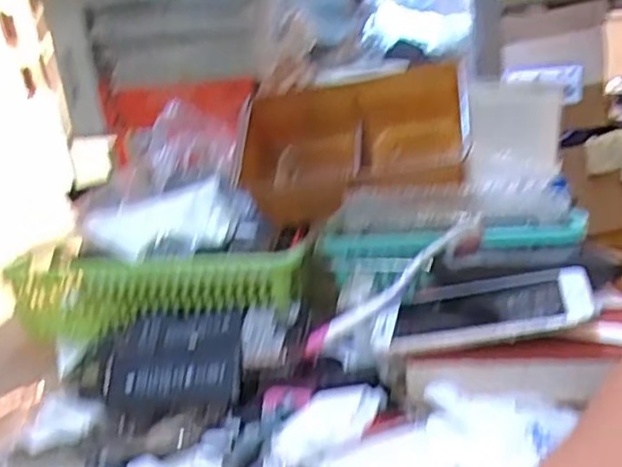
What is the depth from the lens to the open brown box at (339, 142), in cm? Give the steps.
Edges: (240, 171), (468, 124)
Actual size across the line of sight ≈ 20.6 cm
Size in the image = √((468 - 240)² + (171 - 124)²) = 233 px
Focal length ≈ 680 px
Distance from the camera = focal length × actual size / size in the image = 680 × 20.6 / 233 = 60.1 cm
